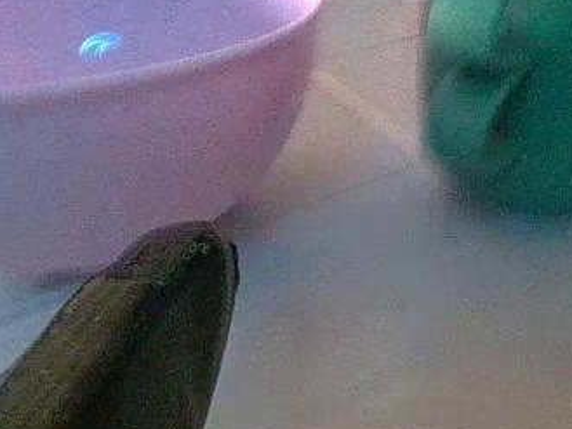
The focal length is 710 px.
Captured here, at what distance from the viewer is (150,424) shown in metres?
0.073

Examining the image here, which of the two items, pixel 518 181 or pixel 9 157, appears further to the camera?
pixel 518 181

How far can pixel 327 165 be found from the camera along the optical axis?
0.220 meters

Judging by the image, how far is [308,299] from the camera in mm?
161

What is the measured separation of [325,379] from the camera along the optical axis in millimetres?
138

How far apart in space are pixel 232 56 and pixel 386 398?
0.238 ft

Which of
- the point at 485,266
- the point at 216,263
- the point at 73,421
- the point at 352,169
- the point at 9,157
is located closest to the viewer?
the point at 73,421

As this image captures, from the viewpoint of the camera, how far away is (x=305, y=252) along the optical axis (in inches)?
7.02

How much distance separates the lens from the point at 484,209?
19.2 cm

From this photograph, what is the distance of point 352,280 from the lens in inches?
6.59

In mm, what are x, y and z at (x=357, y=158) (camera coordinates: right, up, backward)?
(23, 18, -225)

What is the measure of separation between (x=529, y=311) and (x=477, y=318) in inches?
0.51

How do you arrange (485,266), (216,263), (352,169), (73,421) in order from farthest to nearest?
(352,169)
(485,266)
(216,263)
(73,421)

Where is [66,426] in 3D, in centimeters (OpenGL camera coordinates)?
(-1.8, -1.8, -6.1)

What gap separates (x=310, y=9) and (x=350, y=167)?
60mm

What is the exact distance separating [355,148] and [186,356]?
15.8cm

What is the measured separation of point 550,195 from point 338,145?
77 mm

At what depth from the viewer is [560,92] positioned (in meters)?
0.163

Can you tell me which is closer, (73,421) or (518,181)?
(73,421)

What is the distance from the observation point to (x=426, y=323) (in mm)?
152

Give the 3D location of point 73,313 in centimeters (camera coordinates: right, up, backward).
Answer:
(-2.1, -1.0, -7.5)

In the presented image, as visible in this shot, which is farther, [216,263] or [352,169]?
[352,169]

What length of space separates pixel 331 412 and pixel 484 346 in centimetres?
3.7
